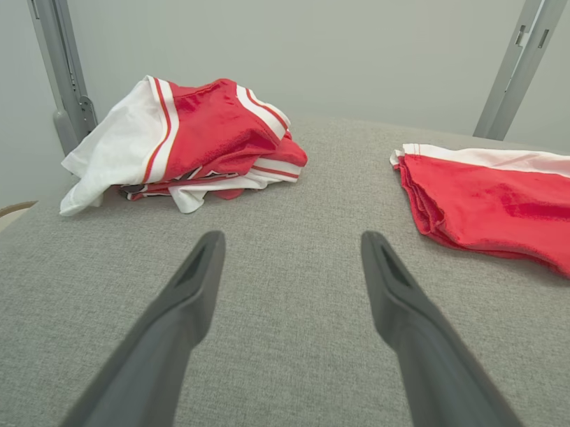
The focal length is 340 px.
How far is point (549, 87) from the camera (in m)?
0.714
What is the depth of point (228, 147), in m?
0.274
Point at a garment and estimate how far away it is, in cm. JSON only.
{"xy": [189, 135], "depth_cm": 28.3}
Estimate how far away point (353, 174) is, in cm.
35.0
